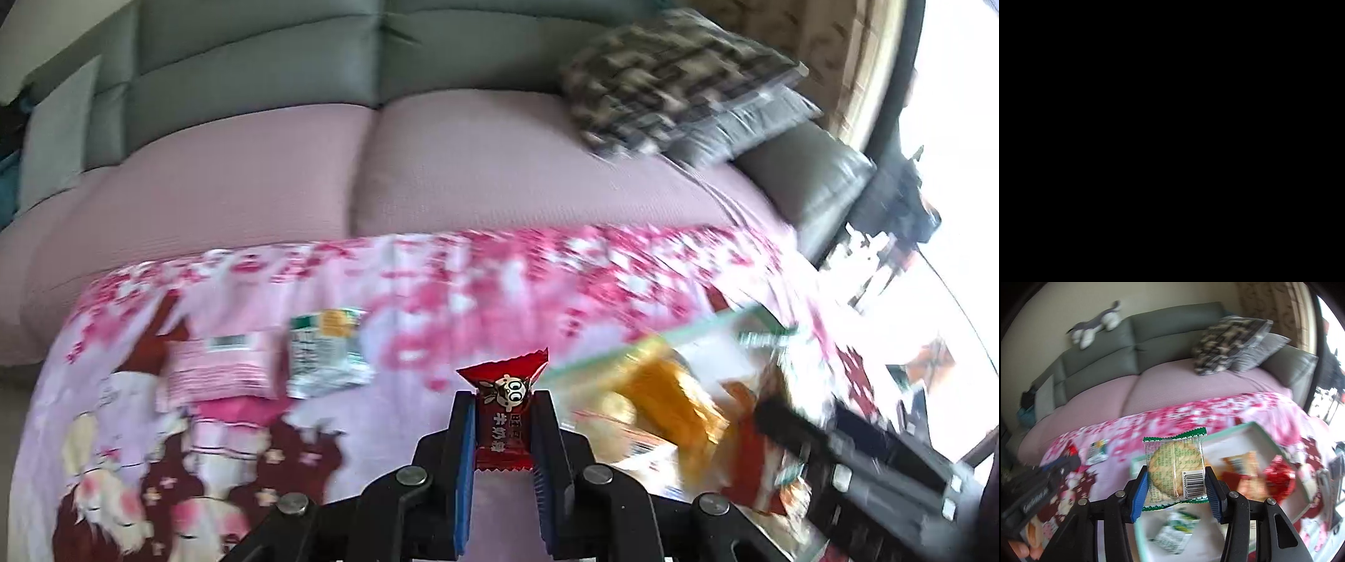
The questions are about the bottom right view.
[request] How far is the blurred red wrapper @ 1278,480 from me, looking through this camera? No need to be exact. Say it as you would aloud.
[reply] Sixteen centimetres.
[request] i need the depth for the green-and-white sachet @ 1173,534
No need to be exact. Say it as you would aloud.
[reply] Sixteen centimetres.
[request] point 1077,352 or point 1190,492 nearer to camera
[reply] Point 1190,492.
